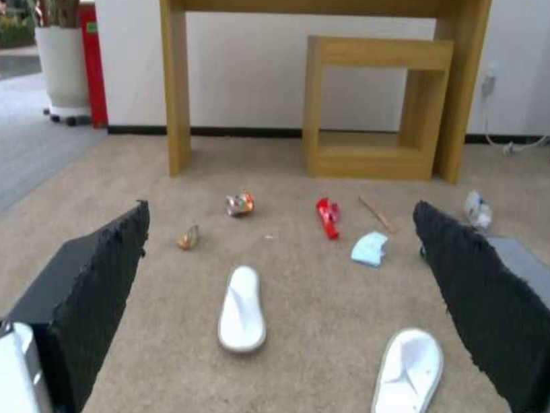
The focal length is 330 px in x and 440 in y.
the spot at pixel [127, 55] z distance from camera (metres) = 1.93
more distant: the spot at pixel [530, 228] or the spot at pixel [410, 289] = spot at pixel [530, 228]
distance camera to the spot at pixel [46, 207] (metres) = 1.20
the spot at pixel [410, 289] ↔ the spot at pixel [530, 228] distance (metres) = 0.68
the spot at pixel [437, 162] observed depth (metres) = 1.66
the spot at pixel [198, 290] depth estimate (metres) = 0.87
